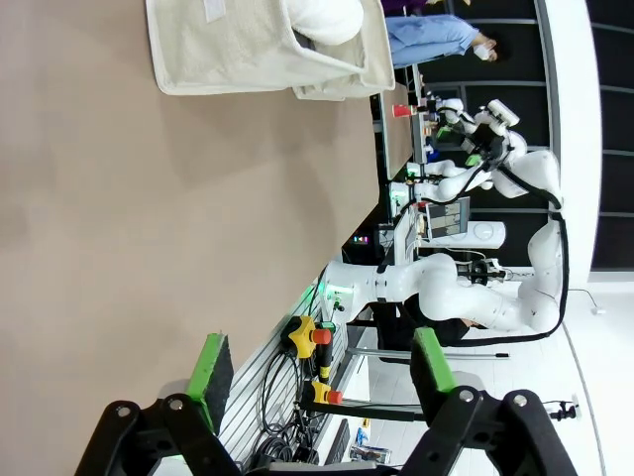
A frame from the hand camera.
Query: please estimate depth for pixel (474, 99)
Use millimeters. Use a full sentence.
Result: The z-distance from the camera to pixel (474, 99) is 3751 millimeters.
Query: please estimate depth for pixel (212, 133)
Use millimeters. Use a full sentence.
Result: The z-distance from the camera to pixel (212, 133) is 370 millimeters.
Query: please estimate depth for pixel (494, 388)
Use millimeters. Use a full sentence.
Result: The z-distance from the camera to pixel (494, 388) is 2623 millimeters.
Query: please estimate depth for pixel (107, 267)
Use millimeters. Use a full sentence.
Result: The z-distance from the camera to pixel (107, 267) is 247 millimeters.
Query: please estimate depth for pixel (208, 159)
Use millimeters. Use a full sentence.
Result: The z-distance from the camera to pixel (208, 159) is 366 millimeters.
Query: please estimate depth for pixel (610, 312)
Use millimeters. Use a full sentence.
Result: The z-distance from the camera to pixel (610, 312) is 2907 millimeters.
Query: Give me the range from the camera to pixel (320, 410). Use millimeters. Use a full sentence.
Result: Pixel (320, 410) lies at roughly 780 millimeters from the camera.
